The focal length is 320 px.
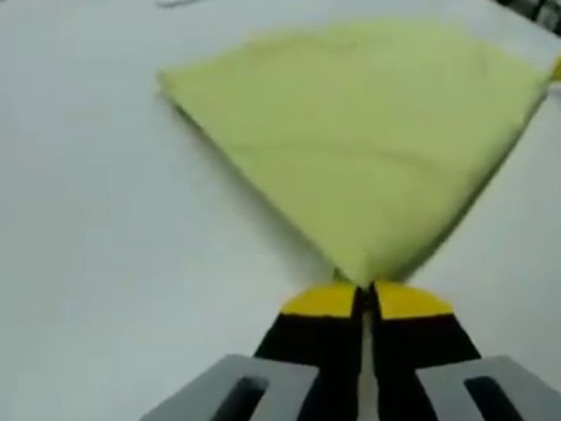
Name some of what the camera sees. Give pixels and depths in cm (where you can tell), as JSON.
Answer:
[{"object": "white table", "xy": [36, 186]}, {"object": "pale yellow garment", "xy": [358, 119], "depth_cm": 18.9}]

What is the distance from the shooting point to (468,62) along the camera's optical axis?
0.858 ft

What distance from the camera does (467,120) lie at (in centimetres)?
19.5

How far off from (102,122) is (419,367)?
21.9cm

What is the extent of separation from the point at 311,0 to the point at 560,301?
418mm

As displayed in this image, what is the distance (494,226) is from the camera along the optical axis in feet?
0.483

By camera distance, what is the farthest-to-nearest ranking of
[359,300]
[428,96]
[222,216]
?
[428,96], [222,216], [359,300]

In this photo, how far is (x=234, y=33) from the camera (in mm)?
271

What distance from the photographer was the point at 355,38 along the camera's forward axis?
0.887ft

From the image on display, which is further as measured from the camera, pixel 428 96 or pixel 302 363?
pixel 428 96

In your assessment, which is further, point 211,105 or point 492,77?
point 492,77

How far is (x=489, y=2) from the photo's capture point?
517 millimetres

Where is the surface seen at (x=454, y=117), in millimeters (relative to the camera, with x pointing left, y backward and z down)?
(-123, -196, -65)

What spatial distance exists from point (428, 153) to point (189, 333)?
159 millimetres

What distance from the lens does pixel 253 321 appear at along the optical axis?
12.3 centimetres

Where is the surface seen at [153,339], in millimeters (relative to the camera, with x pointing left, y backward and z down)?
(54, -116, 53)

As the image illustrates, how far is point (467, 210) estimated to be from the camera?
15.5 centimetres

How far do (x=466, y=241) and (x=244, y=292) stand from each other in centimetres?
11.0
